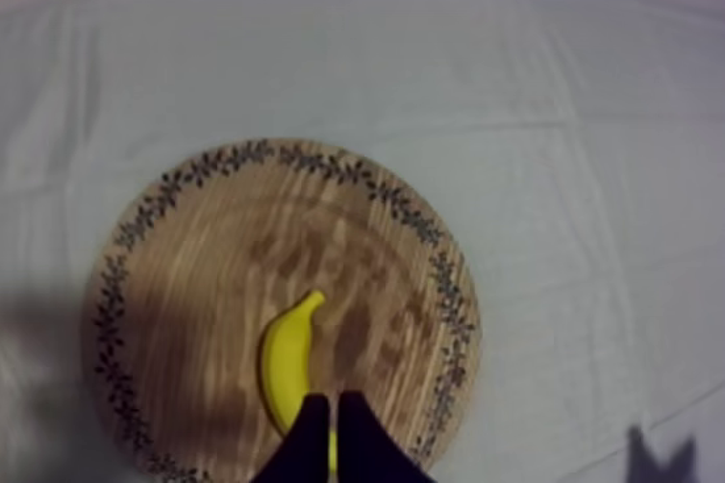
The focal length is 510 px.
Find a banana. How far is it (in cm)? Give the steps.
Location: (290, 330)
Edge pixels: (275, 424), (296, 306)
Apparent size = √((296 − 275)² + (424 − 306)²) = 120 px
Real size ≈ 10.1 cm
Depth = focal length × real size ÷ apparent size = 510 × 10.1 ÷ 120 = 42.9 cm
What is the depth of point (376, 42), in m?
0.528
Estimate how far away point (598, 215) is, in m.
0.509
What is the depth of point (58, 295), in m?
0.402
